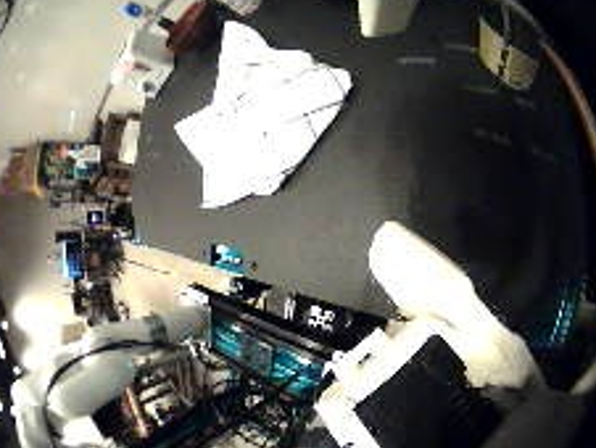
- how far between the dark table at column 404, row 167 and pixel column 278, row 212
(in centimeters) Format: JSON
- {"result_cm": 17.5}
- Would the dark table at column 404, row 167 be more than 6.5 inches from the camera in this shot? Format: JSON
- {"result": true}
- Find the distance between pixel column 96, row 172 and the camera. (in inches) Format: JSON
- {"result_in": 38.6}
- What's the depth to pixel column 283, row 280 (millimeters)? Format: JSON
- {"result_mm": 284}
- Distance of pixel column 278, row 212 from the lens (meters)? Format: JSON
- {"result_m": 0.294}
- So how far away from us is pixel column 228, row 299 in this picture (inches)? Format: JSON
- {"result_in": 18.4}
